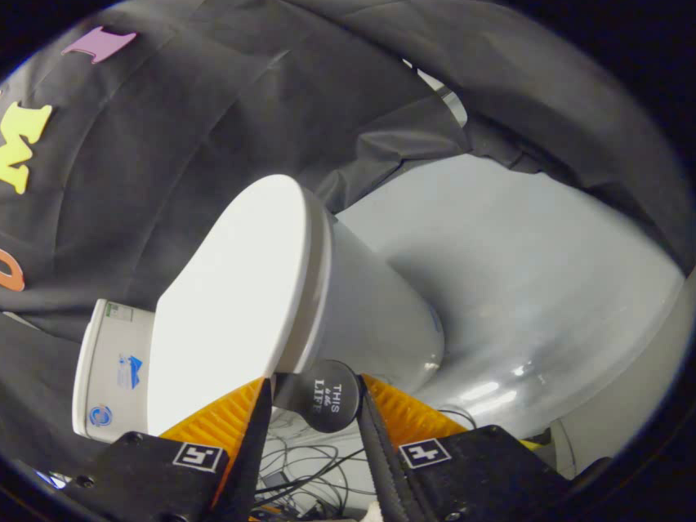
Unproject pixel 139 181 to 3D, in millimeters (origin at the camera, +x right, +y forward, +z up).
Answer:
(-704, 656, 337)

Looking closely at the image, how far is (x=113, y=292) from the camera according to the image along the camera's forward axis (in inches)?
34.75

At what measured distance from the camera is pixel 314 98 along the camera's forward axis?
702mm

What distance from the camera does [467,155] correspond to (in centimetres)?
76.0

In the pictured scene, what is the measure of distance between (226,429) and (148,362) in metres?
0.505

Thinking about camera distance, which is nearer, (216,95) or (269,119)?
(216,95)

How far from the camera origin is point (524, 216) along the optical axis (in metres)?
0.532

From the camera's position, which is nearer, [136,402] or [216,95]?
[136,402]

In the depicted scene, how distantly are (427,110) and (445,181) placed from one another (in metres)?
0.290

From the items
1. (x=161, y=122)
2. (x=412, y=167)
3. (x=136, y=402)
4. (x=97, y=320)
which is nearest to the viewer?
(x=136, y=402)

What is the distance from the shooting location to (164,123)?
22.29 inches

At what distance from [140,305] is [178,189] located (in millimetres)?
756

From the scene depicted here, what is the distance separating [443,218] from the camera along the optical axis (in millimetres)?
701

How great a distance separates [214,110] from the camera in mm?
624

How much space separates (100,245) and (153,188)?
391 mm

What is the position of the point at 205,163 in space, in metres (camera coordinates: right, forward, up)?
(-0.473, 0.750, 0.396)

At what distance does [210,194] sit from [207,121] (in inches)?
12.61

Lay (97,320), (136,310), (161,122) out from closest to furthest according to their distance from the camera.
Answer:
1. (97,320)
2. (136,310)
3. (161,122)

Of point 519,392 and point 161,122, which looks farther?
point 161,122

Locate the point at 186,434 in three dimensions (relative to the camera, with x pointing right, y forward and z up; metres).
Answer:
(-0.059, 0.064, -0.076)

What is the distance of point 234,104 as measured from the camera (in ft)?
2.099

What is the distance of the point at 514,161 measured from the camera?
1.834 feet

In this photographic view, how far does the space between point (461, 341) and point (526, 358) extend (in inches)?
6.24
